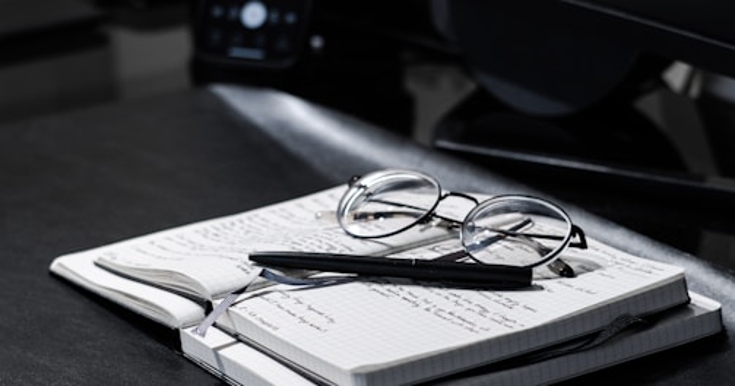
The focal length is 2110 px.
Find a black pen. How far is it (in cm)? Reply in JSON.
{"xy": [402, 269], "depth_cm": 101.5}
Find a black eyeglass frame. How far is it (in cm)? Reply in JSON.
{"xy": [431, 214], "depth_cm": 108.5}
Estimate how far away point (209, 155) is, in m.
1.322
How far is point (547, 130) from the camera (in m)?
1.326
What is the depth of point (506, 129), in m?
1.338
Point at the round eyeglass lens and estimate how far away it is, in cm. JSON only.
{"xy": [516, 231], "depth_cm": 105.9}
